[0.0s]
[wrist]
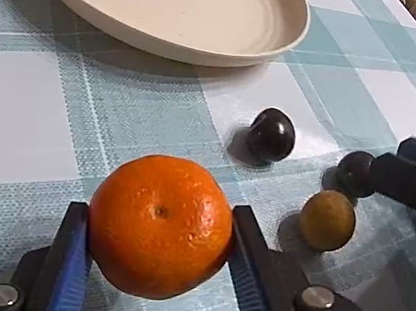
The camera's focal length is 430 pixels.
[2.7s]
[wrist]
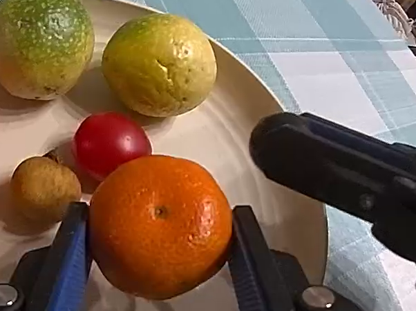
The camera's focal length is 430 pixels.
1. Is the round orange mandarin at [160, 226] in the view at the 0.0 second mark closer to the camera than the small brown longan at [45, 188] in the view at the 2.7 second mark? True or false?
true
